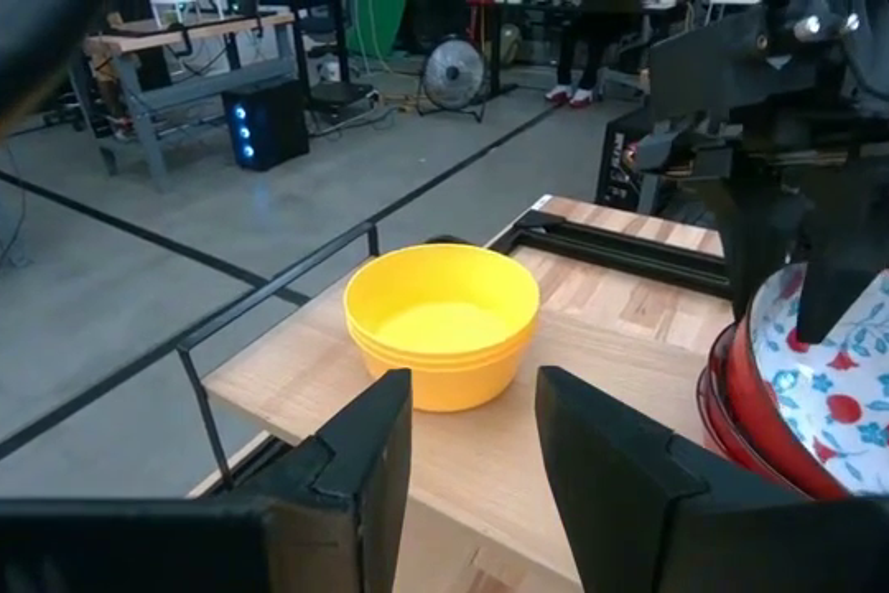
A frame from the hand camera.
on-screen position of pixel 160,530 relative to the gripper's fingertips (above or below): below
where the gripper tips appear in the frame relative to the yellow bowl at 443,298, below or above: below
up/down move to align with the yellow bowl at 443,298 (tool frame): down: 2.9 inches
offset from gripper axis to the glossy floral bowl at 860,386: right: 7.9 inches and down: 2.9 inches
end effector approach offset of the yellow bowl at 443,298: 10.4 inches
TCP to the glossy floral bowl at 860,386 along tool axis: 5.3 inches
